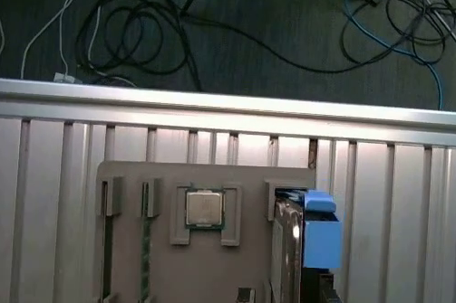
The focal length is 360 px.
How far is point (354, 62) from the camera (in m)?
1.204
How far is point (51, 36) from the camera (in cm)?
117.0
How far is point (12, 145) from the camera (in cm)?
33.9
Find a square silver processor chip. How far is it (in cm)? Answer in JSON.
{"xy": [203, 203], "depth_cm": 33.3}
